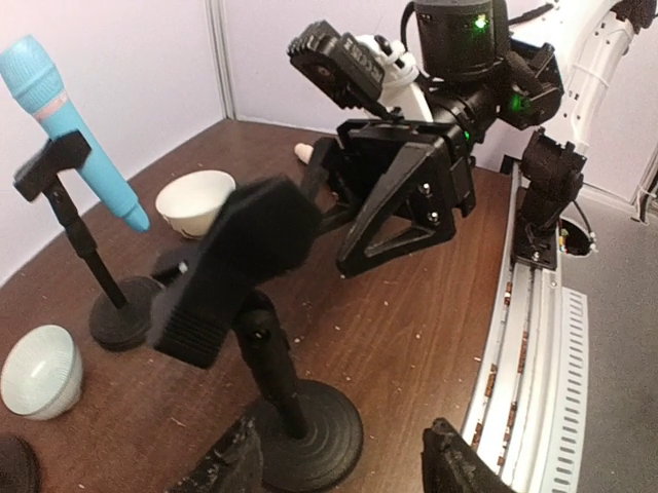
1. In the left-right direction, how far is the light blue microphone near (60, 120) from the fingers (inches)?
9.2 in left
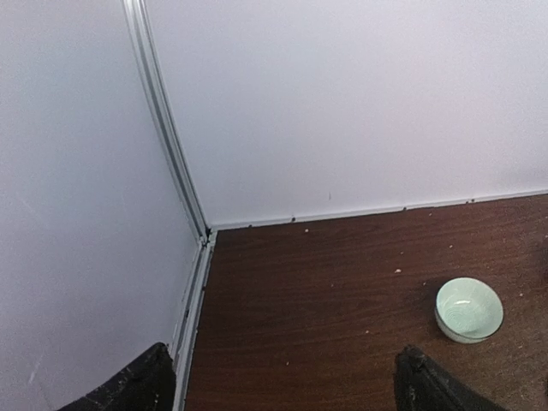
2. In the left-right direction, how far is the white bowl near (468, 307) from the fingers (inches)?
11.6 in right
